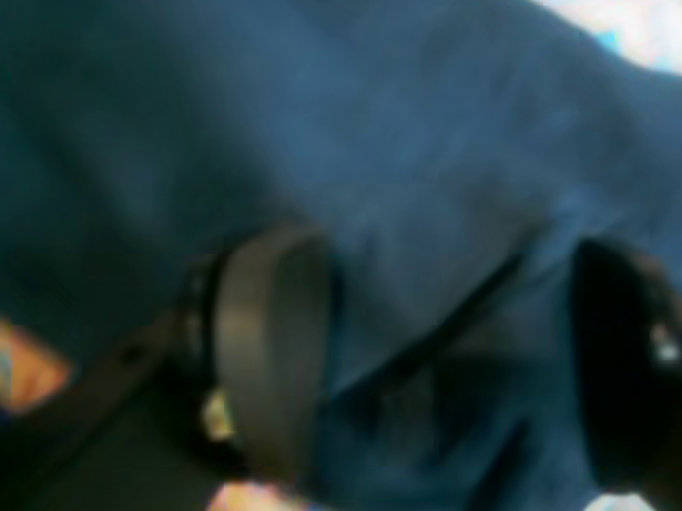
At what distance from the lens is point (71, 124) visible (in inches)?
6.44

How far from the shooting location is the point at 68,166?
165mm

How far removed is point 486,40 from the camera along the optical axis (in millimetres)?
150

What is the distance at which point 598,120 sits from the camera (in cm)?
14.5

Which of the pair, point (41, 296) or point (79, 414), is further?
point (41, 296)

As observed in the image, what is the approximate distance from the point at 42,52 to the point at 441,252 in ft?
0.35

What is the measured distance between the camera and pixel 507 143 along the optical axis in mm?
150

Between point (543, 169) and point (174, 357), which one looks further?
point (543, 169)

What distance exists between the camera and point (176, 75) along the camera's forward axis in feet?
0.52

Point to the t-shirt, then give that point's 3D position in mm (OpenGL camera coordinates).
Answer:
[261, 111], at (-19, 35, -158)

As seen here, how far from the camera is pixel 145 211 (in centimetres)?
16.3

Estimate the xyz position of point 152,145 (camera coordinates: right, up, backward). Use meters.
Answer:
(-0.045, 0.027, -0.162)

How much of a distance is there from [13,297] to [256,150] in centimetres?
7.5

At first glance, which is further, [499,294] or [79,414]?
[499,294]

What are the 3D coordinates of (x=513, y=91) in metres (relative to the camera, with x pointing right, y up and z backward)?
(0.043, 0.040, -0.148)

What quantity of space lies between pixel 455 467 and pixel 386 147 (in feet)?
0.28

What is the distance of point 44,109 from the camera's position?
165mm

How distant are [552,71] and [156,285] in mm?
113
